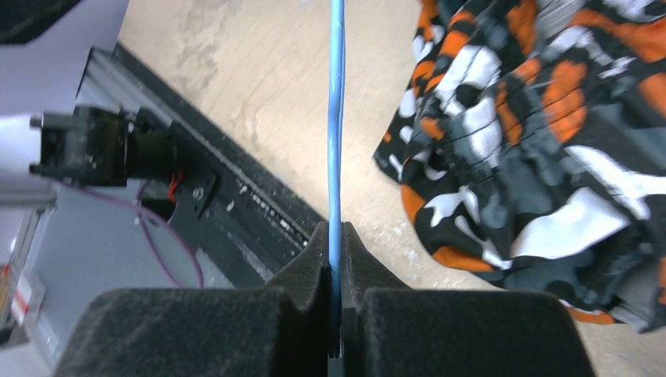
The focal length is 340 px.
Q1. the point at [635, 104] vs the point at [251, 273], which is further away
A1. The point at [251, 273].

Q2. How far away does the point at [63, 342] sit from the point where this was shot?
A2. 64.2 cm.

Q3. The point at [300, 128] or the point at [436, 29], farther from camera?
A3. The point at [300, 128].

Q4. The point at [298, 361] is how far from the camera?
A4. 4.8 cm.

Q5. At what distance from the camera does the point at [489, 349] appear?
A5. 3.1 cm.

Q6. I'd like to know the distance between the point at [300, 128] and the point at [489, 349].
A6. 36.1 cm.

